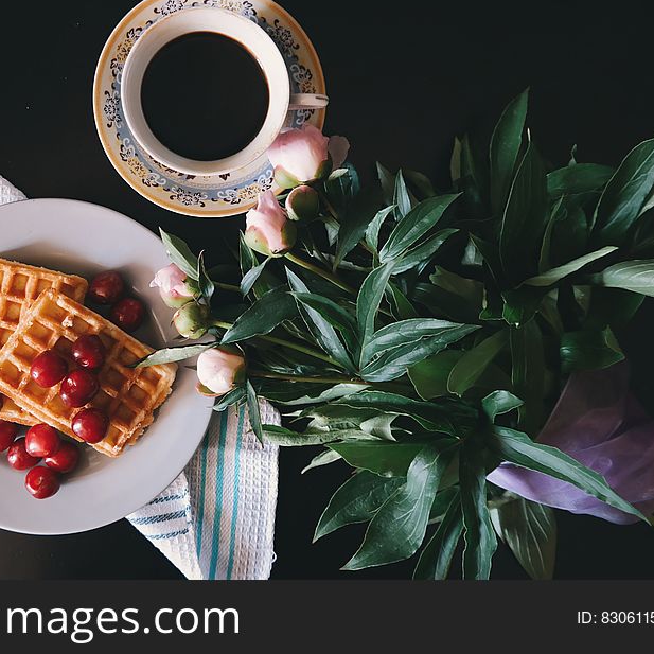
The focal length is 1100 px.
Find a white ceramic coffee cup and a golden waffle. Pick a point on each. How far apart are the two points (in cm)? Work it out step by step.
White ceramic coffee cup: pixel (257, 52), depth ≈ 68.3 cm
Golden waffle: pixel (113, 374), depth ≈ 70.3 cm
Gap in the image plane ≈ 22.1 cm
Depth gap = 70.3 - 68.3 = 2.0 cm
Straight-line distance = sqrt(gap in the image plane^2 + depth gap^2) = sqrt(22.1^2 + 2.0^2) = 22.2 cm
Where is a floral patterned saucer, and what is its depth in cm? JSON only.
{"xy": [168, 178], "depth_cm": 69.5}
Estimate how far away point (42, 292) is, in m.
0.704
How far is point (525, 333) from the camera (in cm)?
51.9
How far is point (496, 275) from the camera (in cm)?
53.3
